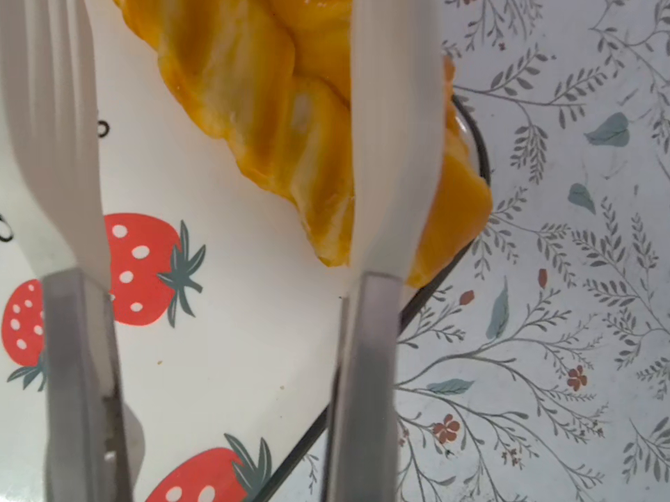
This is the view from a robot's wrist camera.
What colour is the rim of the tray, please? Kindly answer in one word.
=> Black
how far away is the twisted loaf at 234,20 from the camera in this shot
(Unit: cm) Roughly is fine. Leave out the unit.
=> 17
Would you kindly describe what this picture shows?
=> A gripper with two pale fingers is held over a golden, twisted bread-like item on a white tray with a strawberry print, which rests on a floral-patterned surface.
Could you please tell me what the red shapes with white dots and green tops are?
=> They are strawberries printed on the white surface.
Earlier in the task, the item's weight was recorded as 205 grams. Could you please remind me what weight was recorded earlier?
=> The recorded weight was 205 grams.
